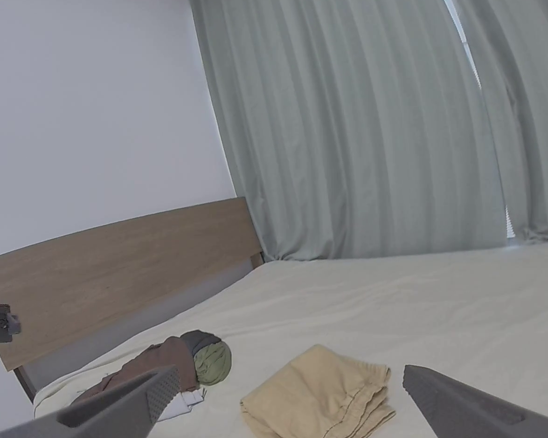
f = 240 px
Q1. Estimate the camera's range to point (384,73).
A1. 1011 millimeters

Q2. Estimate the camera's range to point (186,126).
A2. 1440 millimeters

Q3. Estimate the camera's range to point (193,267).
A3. 1224 millimeters

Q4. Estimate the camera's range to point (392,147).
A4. 1066 millimeters

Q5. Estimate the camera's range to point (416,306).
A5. 622 millimeters

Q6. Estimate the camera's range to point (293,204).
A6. 1468 millimeters

